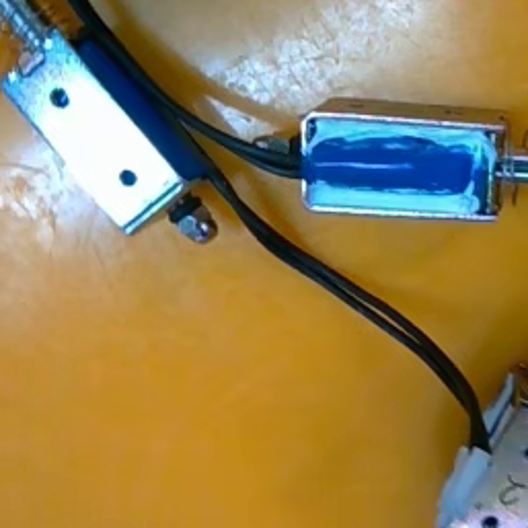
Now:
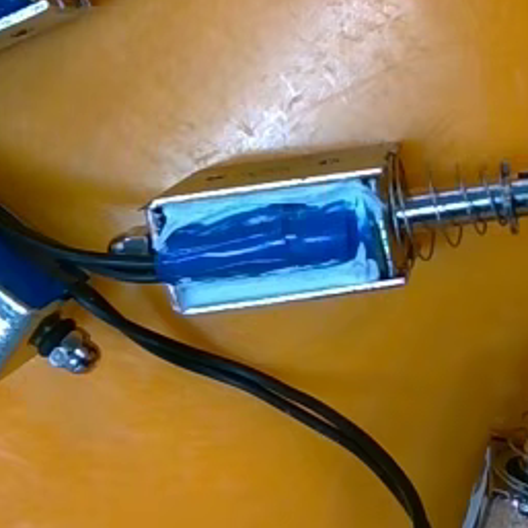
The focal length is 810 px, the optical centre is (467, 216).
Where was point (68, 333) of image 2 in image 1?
[197, 208]
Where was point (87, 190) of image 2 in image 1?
[233, 92]
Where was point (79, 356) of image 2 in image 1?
[202, 228]
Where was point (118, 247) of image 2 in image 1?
[261, 144]
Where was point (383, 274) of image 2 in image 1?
[481, 209]
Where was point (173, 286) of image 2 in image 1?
[307, 184]
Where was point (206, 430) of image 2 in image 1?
[279, 314]
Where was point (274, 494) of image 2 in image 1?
[323, 379]
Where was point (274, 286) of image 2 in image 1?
[392, 202]
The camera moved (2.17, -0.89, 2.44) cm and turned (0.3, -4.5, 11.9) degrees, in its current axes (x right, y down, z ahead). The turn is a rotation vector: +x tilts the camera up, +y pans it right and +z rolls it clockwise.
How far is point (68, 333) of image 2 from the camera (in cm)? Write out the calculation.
Same point in image 1: (197, 208)
Lens distortion: small
Corrected for the turn = (197, 208) rotated by (-0.3, 4.5, -11.9) degrees = (270, 260)
Disparity in x = 270 - 68 = 202 px
Pixels from centre = 270 - 467 = -197 px
Depth = (focal length * move right - pixels from centre * move ahead) / disparity = (810 * 2.17 - (-197) * 2.44) / 202 = (1757.7 - (-480.68)) / 202 = 2238.38 / 202 = 11.1 cm
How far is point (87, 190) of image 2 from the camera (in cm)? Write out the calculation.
Same point in image 1: (233, 92)
Lens distortion: small
Corrected for the turn = (233, 92) rotated by (-0.3, 4.5, -11.9) degrees = (281, 142)
Disparity in x = 281 - 87 = 194 px
Pixels from centre = 281 - 467 = -186 px
Depth = (focal length * move right - pixels from centre * move ahead) / disparity = (810 * 2.17 - (-186) * 2.44) / 194 = (1757.7 - (-453.84)) / 194 = 2211.54 / 194 = 11.4 cm
